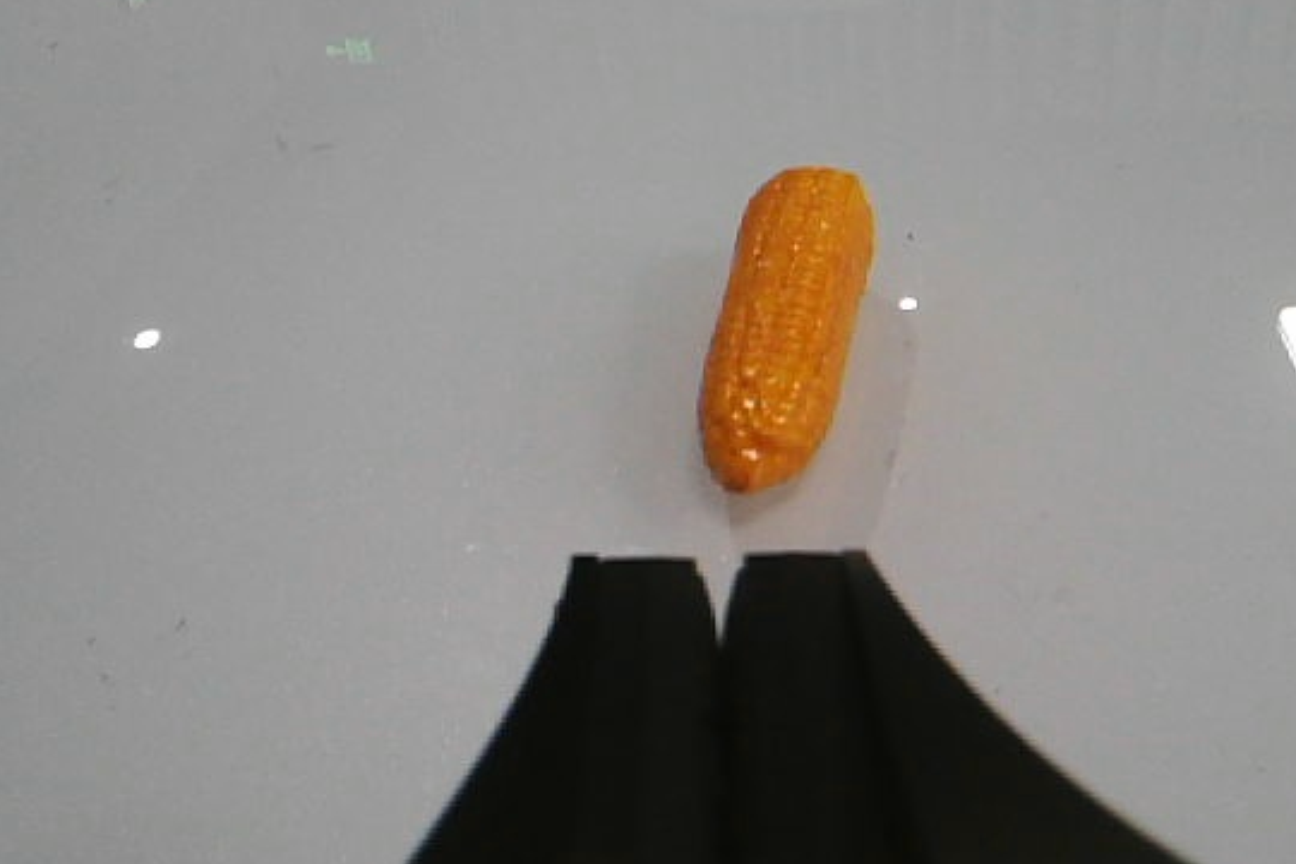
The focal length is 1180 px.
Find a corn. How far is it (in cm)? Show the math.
Location: (771, 387)
Opposite edges: (720, 315), (849, 345)
Span in the image = sqrt((849 - 720)^2 + (345 - 315)^2) = 132 px
Actual span: about 3.9 cm
Depth = focal length * actual span / span in the image = 1180 * 3.9 / 132 = 34.9 cm
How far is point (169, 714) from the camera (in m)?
0.295
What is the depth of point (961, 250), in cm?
42.8
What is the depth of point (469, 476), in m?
0.355
